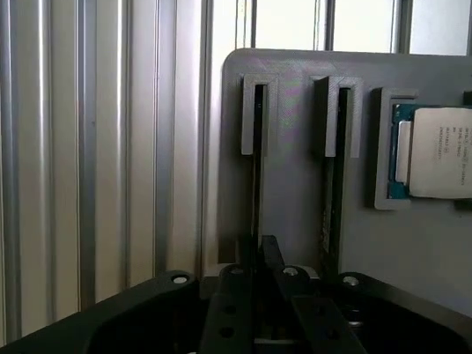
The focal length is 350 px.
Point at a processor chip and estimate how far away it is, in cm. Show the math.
Location: (445, 151)
Edges: (445, 198), (448, 106)
Apparent size = sqrt((448 - 445)^2 + (198 - 106)^2) = 92 px
Real size ≈ 4.2 cm
Depth = focal length * real size / apparent size = 350 * 4.2 / 92 = 16.0 cm
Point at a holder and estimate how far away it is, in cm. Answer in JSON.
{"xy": [295, 187], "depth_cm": 17.3}
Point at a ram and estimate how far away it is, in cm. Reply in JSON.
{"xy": [257, 195], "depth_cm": 16.5}
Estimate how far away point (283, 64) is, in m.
0.17
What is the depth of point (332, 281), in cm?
10.3
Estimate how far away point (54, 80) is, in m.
0.18
